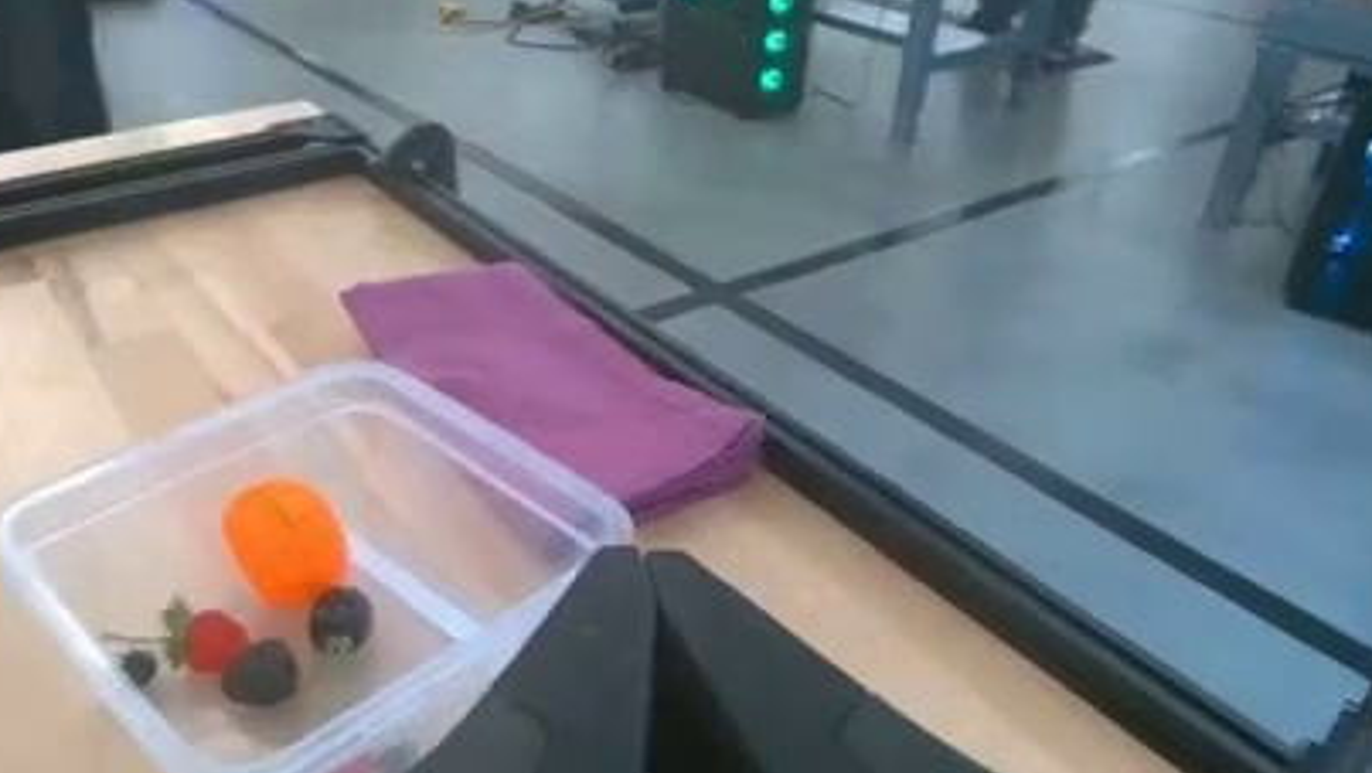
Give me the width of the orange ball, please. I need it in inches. 1.5
